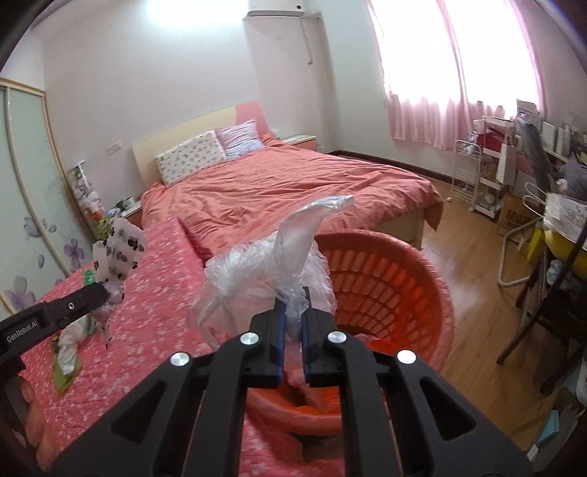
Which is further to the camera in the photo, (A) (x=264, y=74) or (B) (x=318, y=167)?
(A) (x=264, y=74)

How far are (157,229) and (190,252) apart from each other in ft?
0.490

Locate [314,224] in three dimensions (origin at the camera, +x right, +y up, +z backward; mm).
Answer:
(11, 8, -115)

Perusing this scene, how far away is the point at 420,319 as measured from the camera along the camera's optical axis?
25.3 cm

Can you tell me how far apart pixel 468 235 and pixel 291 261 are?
5.573 ft

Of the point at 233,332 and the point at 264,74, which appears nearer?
the point at 233,332

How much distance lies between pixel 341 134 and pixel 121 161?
2843 millimetres

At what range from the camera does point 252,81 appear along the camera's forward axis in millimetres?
2158

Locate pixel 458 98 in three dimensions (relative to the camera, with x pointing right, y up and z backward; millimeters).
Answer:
(1481, 1258, -1294)

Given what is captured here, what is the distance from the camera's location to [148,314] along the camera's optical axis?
0.258 m

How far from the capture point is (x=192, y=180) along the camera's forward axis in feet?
6.095

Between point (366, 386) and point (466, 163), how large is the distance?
7.666 feet

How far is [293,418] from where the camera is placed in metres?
0.144

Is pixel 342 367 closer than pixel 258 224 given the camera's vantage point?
Yes

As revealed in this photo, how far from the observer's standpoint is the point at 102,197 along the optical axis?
178.5 cm

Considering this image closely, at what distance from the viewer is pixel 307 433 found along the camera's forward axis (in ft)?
0.444

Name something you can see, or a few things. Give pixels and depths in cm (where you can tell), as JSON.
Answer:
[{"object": "white rack", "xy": [473, 176]}, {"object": "orange laundry-style basket", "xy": [389, 283], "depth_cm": 32.8}, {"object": "dark wooden chair", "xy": [550, 312]}, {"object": "crumpled clear plastic bag", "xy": [264, 272]}, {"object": "salmon quilt", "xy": [294, 191], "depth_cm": 116.8}]

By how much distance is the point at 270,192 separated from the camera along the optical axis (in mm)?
1220
